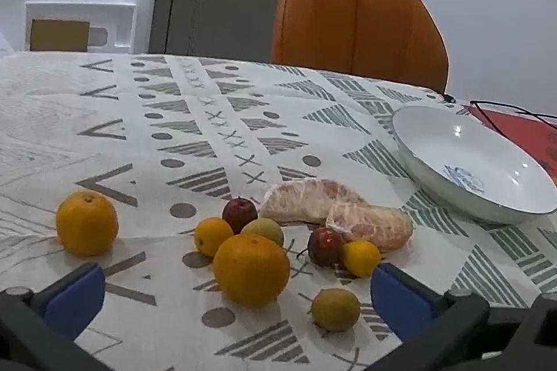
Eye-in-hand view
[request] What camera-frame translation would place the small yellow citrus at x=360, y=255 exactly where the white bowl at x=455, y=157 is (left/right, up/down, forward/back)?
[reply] 17.2 centimetres right, 6.8 centimetres up, 18.4 centimetres forward.
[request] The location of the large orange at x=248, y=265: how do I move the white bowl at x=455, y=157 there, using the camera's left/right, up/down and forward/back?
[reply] 24.6 centimetres left, 6.4 centimetres down, 22.6 centimetres back.
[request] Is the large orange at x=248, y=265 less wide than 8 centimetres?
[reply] Yes.
